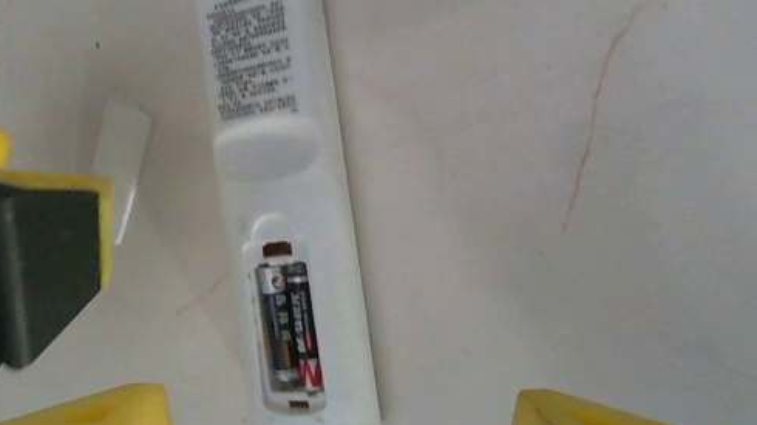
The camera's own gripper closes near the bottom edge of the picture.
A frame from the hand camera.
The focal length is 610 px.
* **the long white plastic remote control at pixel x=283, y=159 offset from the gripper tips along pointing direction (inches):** 4.9
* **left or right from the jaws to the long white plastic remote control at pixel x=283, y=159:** left
